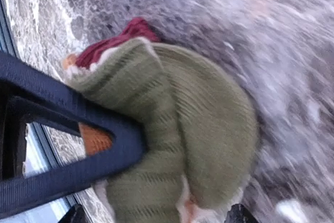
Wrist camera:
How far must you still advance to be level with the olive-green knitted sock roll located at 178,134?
Approximately 0.9 inches

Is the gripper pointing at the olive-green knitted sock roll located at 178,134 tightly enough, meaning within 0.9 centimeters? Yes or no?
No

